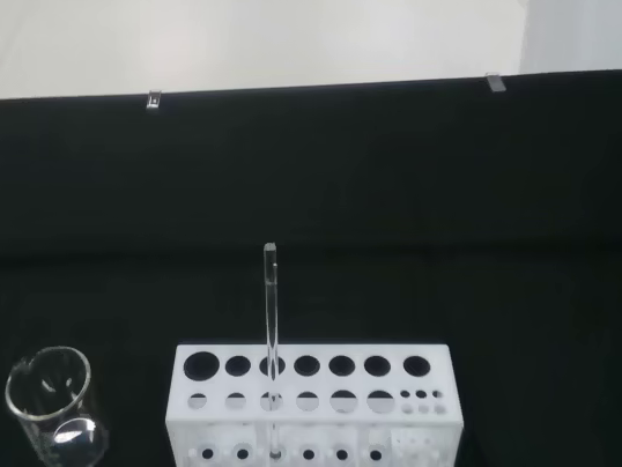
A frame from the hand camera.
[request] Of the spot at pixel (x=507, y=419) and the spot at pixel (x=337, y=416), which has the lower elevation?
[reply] The spot at pixel (x=507, y=419)
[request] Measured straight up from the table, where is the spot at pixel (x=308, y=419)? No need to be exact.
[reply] 86 millimetres
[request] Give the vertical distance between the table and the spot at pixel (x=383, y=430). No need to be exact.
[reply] 70 millimetres
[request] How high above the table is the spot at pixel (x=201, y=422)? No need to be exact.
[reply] 83 millimetres
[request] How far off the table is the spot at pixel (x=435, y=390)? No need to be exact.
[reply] 84 millimetres
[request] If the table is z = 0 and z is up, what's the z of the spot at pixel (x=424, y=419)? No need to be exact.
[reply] 85 millimetres
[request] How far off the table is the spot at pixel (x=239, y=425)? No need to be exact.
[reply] 78 millimetres
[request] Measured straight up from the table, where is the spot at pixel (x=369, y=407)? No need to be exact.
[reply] 86 millimetres
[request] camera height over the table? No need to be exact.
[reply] 577 millimetres
